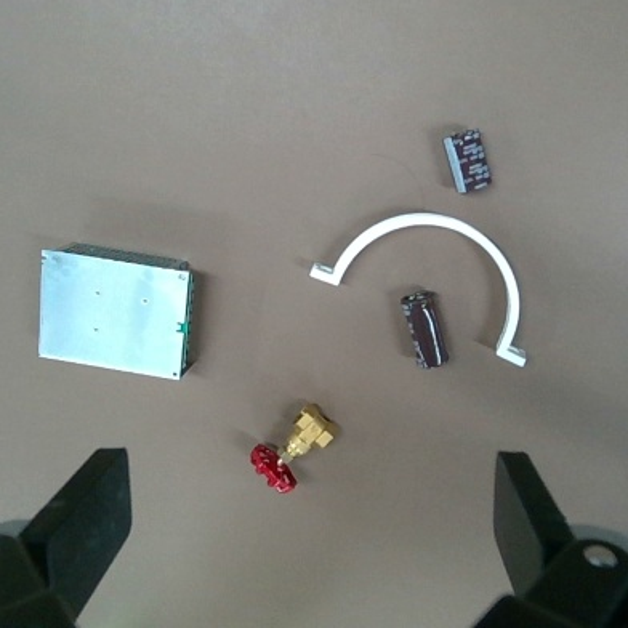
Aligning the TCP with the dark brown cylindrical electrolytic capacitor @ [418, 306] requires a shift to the right.
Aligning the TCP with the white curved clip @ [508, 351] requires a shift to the right.
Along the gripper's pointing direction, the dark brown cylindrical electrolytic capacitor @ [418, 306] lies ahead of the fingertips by 36.0 centimeters.
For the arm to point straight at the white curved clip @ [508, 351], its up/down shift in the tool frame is 5.5 centimeters down.
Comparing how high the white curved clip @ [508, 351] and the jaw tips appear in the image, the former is higher.
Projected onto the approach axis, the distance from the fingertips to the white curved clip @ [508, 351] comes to 35.9 centimeters.
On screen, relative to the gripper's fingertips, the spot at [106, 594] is lower.
